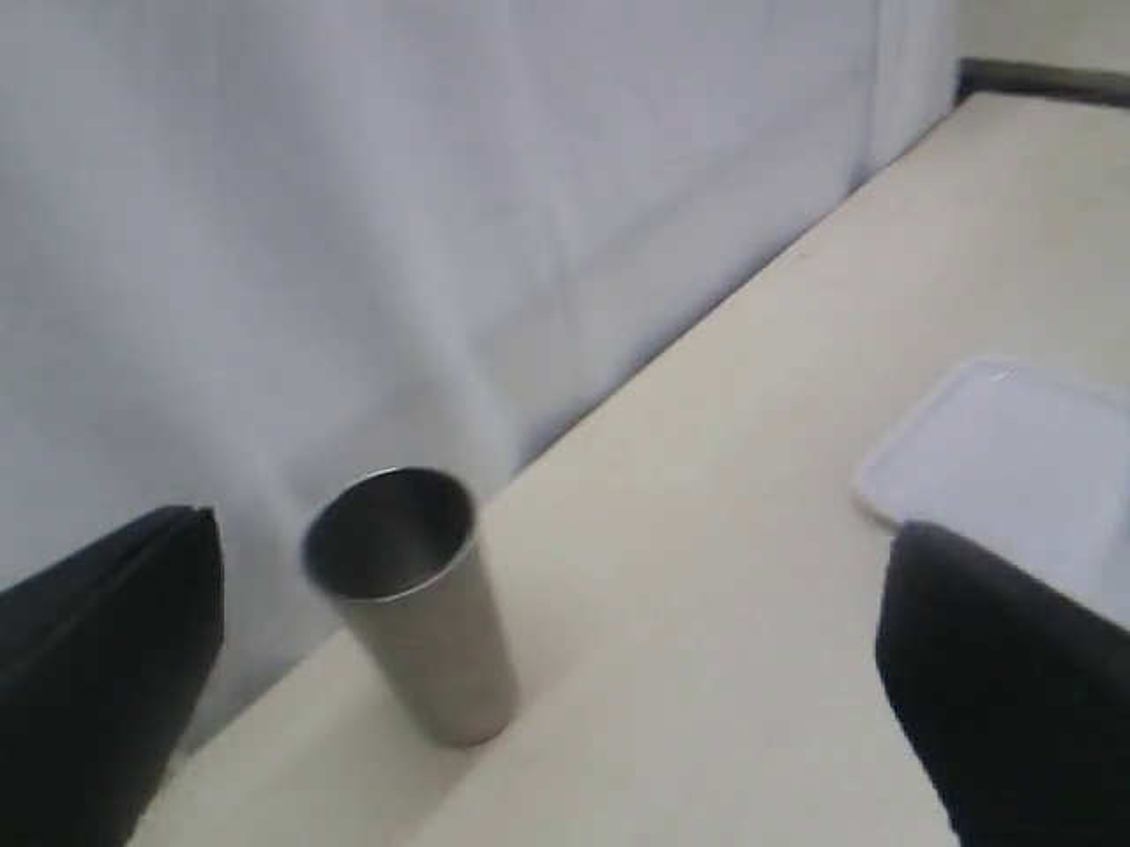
From the image, the width of the steel cup is estimated at 6.9 cm.
Out of the steel cup and the tray, the one further from the camera is the tray.
The longest measurement of the steel cup is around 15.1 cm.
The distance between the lens and the white curtain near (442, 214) is 53.1 cm.
